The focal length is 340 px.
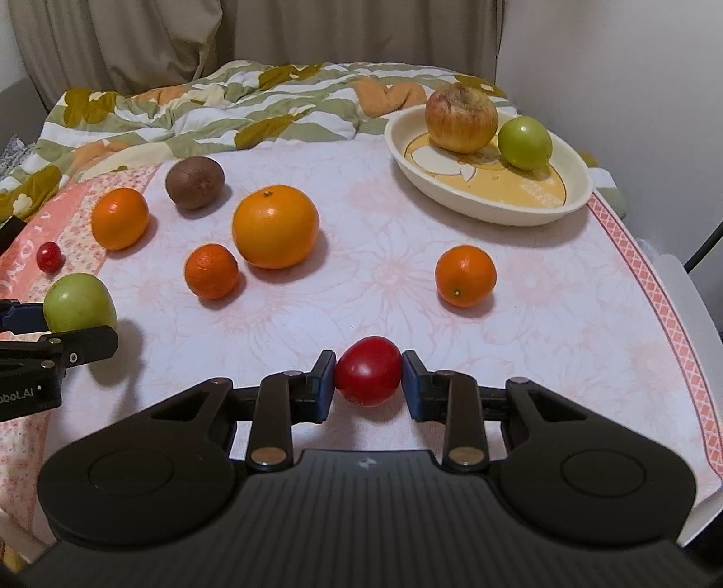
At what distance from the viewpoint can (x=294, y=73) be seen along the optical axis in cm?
103.5

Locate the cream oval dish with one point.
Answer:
(574, 199)

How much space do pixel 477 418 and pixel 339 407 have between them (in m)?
0.11

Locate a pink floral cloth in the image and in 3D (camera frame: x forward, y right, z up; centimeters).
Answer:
(565, 317), at (19.9, 13.5, -2.5)

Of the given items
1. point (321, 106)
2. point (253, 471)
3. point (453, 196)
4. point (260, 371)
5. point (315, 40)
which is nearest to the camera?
point (253, 471)

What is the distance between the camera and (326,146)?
0.33m

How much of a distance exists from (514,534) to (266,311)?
0.19m

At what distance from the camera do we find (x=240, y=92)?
0.91 metres

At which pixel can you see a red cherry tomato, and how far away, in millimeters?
(368, 378), 127 millimeters

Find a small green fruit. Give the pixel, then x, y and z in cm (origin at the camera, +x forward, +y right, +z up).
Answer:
(524, 143), at (27.2, 14.9, 12.8)

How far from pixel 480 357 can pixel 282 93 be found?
97.3 cm

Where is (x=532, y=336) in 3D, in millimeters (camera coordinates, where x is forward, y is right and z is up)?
(191, 104, -35)

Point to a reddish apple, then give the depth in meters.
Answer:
(461, 118), 0.269 meters

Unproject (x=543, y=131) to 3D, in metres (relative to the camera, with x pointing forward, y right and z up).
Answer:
(0.271, 0.172, 0.143)

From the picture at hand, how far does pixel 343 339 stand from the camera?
7.54 inches

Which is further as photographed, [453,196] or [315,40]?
[315,40]

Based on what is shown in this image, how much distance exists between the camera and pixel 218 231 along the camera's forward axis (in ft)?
0.82

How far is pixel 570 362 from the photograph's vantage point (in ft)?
0.58

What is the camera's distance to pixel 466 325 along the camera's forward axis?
0.20 m

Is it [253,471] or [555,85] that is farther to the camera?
[555,85]

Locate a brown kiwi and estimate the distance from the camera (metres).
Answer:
(194, 182), 0.245 metres

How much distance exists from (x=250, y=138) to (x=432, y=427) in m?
0.72

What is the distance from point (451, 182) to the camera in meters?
0.28
